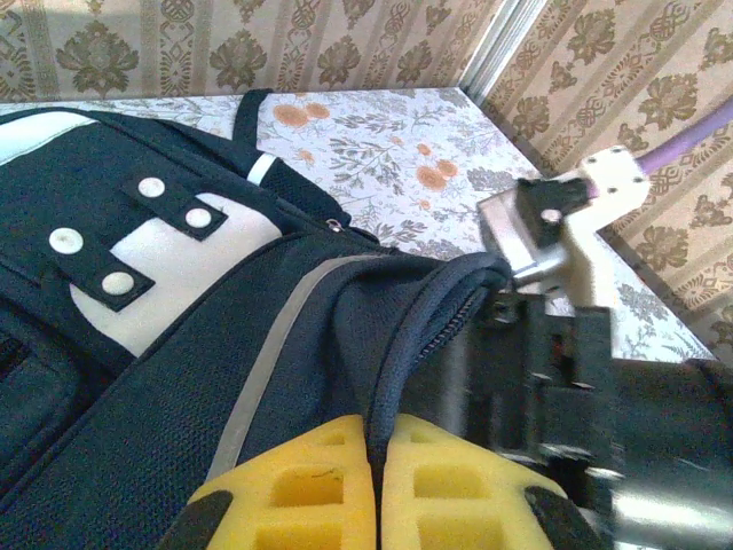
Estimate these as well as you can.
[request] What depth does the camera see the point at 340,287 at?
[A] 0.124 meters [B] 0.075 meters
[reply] [A] 0.124 meters
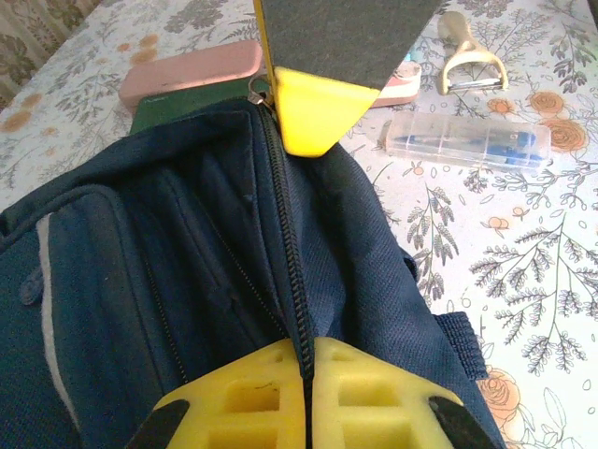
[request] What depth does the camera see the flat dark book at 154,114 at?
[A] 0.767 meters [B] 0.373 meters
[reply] [B] 0.373 meters
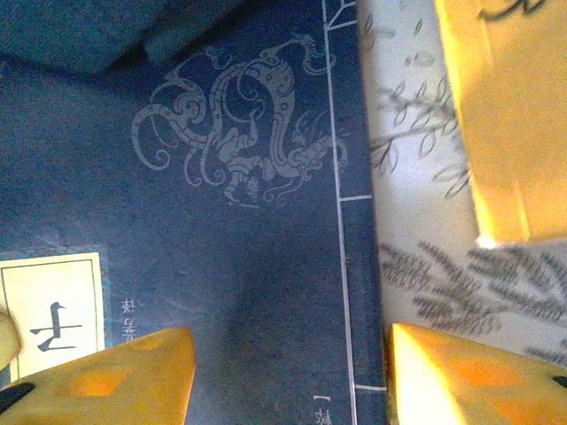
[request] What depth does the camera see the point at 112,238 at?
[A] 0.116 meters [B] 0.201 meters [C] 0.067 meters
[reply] [A] 0.116 meters
